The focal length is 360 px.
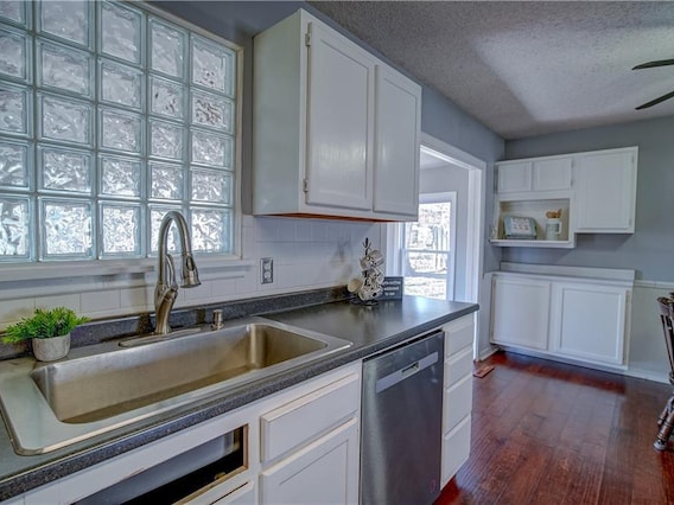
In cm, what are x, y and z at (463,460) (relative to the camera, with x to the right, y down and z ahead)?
(68, 112, 194)

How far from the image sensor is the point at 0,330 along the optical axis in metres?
1.05

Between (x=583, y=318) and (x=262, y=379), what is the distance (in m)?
3.53

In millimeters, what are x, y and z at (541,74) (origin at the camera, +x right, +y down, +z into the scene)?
(1405, -1226, 2484)

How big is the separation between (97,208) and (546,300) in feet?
12.4

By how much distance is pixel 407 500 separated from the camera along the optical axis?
1.48 metres

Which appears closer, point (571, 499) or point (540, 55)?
point (571, 499)

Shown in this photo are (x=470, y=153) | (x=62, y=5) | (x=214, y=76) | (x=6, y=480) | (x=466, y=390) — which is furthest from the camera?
(x=470, y=153)

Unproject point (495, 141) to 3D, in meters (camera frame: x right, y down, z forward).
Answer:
(1.72, -1.21, 3.94)

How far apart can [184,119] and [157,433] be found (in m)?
1.20

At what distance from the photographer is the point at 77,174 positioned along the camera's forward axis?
1215mm

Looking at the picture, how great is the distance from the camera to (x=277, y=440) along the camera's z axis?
96 centimetres

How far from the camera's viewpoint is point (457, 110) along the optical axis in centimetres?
316

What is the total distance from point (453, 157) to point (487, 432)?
6.97 ft

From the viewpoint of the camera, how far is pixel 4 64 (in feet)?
3.49

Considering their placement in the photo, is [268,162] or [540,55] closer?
[268,162]

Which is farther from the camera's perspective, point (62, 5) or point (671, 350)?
point (671, 350)

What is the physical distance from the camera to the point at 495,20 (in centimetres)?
190

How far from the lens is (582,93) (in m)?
2.79

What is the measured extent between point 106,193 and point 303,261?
93cm

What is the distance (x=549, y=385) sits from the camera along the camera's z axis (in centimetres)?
313

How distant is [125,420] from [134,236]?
82 cm

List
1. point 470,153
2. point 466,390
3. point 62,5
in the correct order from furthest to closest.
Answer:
1. point 470,153
2. point 466,390
3. point 62,5
